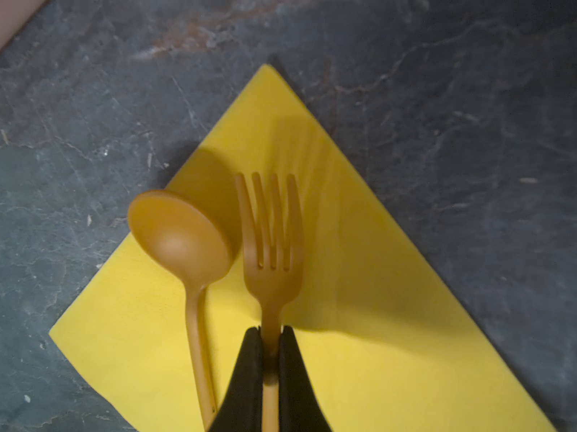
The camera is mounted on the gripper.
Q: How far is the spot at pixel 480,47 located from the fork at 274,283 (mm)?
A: 87 millimetres
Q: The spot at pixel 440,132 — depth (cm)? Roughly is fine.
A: 7 centimetres
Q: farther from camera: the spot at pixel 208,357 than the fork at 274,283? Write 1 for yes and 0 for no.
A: 1
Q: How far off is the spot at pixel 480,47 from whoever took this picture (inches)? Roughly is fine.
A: 3 inches
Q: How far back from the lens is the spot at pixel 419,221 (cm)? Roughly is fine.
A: 8 centimetres
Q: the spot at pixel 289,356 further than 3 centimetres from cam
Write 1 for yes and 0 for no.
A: 1
